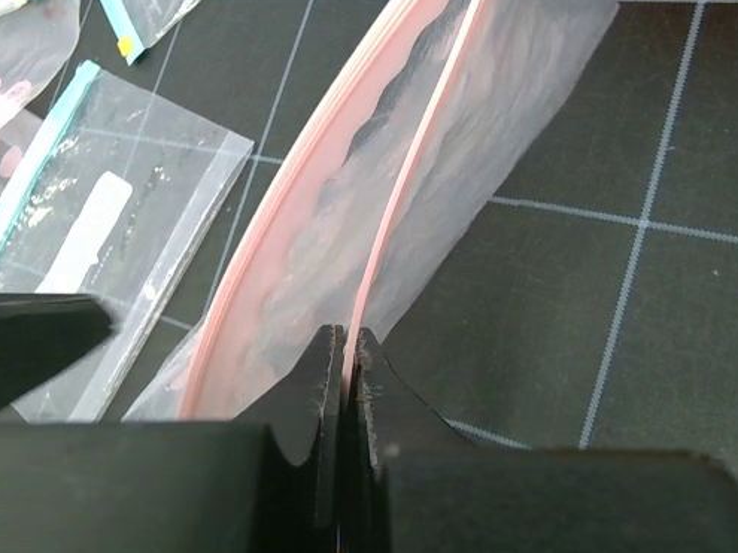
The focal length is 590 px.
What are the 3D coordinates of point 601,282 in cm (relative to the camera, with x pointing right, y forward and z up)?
(10.1, 25.5, -0.3)

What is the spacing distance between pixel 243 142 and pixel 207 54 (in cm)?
7.8

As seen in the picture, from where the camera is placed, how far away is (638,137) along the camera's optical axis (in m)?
0.262

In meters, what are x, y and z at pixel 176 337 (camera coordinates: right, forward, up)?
(-0.113, 0.340, -0.036)

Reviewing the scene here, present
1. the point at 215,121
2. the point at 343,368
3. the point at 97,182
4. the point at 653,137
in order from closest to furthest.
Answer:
the point at 343,368 → the point at 653,137 → the point at 215,121 → the point at 97,182

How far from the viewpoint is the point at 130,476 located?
1.25 inches

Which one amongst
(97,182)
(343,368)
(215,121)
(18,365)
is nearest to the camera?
(343,368)

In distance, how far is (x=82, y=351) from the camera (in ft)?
0.469

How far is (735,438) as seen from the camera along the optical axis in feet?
0.736

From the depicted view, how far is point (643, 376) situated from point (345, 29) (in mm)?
245

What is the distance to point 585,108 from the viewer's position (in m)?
0.274

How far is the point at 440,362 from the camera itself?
0.276 m

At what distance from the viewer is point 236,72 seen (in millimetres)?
366

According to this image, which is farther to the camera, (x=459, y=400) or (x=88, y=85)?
(x=88, y=85)

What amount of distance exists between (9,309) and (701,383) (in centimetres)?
23.9

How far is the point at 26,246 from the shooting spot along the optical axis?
1.342ft

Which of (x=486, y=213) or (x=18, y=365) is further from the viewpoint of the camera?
(x=486, y=213)

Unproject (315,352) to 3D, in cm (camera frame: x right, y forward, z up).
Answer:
(-1.1, 12.1, -1.6)

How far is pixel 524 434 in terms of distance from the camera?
255 millimetres

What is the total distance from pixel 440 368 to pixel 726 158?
5.98 inches

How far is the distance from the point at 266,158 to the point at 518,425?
0.203 metres

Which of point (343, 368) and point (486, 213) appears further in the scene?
point (486, 213)
